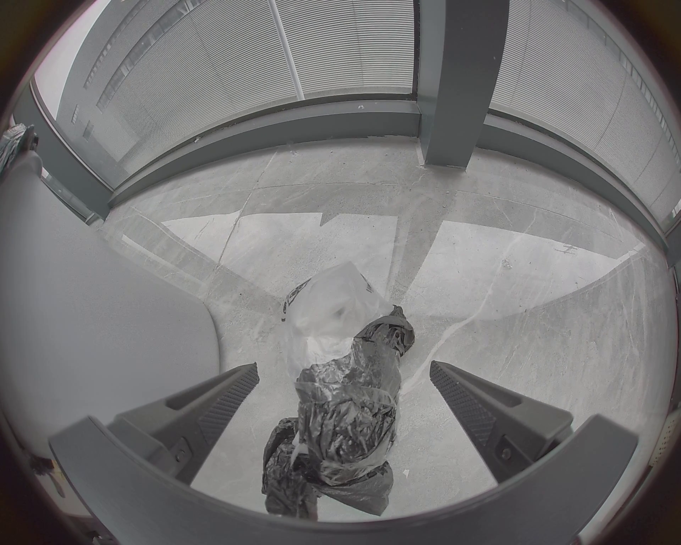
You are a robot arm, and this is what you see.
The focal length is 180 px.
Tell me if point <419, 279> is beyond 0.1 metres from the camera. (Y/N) Y
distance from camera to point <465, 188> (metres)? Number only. 0.200
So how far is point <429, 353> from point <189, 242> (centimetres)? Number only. 34.8
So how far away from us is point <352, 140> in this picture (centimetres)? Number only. 27.1
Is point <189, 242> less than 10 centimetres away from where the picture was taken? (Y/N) N
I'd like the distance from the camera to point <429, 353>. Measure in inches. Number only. 5.4
